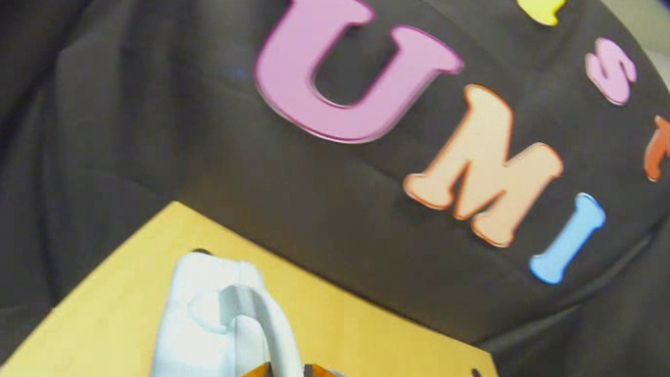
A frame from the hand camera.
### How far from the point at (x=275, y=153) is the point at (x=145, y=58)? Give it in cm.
37.2 centimetres.

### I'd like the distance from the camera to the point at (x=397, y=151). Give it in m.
0.586 metres.

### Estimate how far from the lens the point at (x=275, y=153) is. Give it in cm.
60.1 centimetres.

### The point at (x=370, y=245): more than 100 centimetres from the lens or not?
No.

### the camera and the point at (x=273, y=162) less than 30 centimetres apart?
No.

